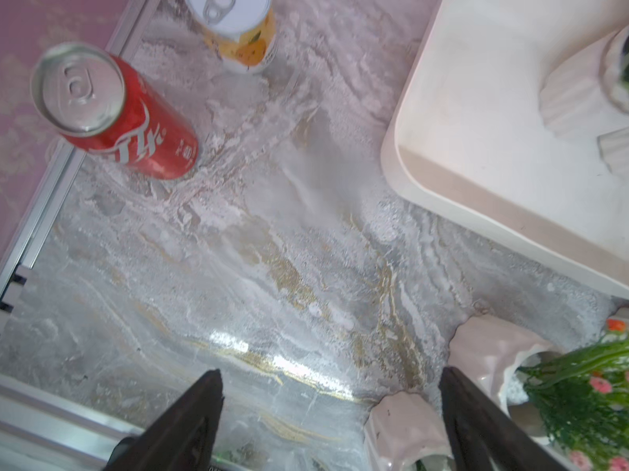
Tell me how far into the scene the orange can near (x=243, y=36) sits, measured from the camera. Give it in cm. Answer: 23.5
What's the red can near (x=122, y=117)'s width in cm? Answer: 6.0
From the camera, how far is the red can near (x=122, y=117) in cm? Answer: 17.0
